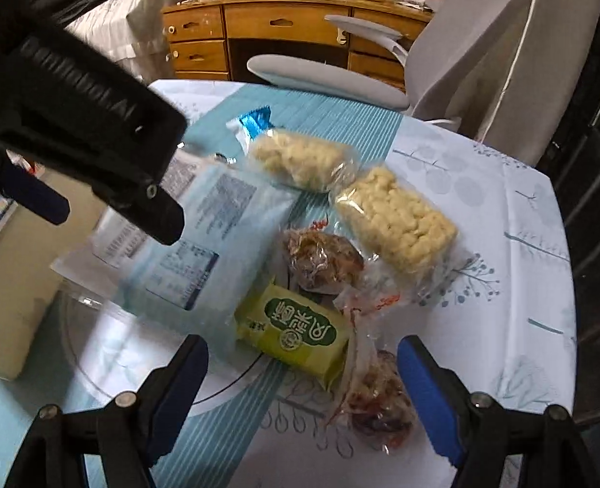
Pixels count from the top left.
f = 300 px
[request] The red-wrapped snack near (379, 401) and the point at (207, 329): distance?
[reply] 10.0 cm
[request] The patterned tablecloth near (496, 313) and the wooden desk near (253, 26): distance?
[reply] 120.9 cm
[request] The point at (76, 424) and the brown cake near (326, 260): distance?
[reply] 16.2 cm
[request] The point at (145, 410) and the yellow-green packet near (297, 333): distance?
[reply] 9.7 cm
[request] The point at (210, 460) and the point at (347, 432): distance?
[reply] 8.2 cm
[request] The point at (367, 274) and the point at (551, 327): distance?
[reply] 17.1 cm
